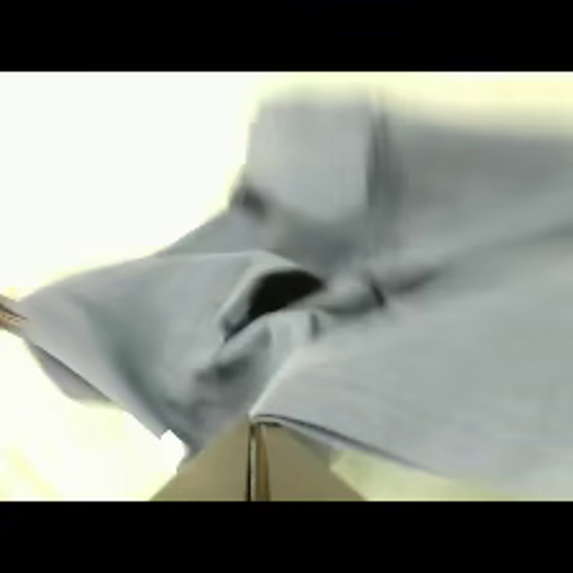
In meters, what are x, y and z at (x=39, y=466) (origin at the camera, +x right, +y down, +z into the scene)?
(-0.270, 0.192, 0.757)

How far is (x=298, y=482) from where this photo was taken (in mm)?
141

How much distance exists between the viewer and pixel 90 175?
641mm

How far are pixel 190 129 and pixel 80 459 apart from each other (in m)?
0.398

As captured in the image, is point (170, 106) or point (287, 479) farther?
point (170, 106)

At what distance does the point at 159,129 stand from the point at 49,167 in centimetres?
21.5

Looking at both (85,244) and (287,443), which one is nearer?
(287,443)

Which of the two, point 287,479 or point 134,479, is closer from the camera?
point 287,479

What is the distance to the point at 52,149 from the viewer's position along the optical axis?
697 millimetres

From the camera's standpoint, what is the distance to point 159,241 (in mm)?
559

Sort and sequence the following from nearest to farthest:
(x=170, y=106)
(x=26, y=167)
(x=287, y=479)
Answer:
(x=287, y=479) → (x=170, y=106) → (x=26, y=167)

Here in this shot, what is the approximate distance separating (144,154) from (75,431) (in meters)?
0.332

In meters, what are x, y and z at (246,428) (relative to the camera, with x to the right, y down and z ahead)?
(-0.001, 0.034, 0.179)

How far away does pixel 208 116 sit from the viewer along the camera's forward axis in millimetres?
504

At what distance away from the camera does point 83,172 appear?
25.70 inches

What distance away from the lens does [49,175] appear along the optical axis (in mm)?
703

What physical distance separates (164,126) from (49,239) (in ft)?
0.815

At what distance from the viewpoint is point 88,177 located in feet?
2.116

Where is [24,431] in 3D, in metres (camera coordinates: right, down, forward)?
(-0.301, 0.151, 0.786)

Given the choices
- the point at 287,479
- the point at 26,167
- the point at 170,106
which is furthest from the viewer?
the point at 26,167

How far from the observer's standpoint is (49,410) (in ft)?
2.411

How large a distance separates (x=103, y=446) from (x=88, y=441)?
0.032 m

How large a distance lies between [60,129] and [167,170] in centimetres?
21.3
